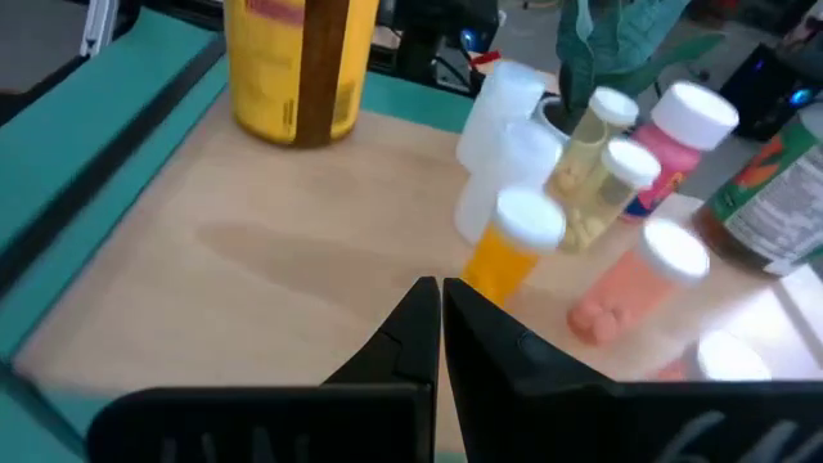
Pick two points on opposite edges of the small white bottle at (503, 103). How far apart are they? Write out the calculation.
Actual size ≈ 6.4 cm
Edges: (467, 169), (525, 66)
Apparent size = √((525 − 467)² + (169 − 66)²) = 118 px
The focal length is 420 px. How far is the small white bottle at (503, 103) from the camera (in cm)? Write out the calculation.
Distance from the camera = focal length × actual size ÷ apparent size = 420 × 6.4 ÷ 118 = 22.8 cm
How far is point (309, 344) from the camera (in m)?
0.16
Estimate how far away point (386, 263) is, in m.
0.19
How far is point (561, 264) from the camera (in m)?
0.22
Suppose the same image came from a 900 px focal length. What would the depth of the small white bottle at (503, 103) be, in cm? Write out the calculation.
Distance from the camera = focal length × actual size ÷ apparent size = 900 × 6.4 ÷ 118 = 48.8 cm
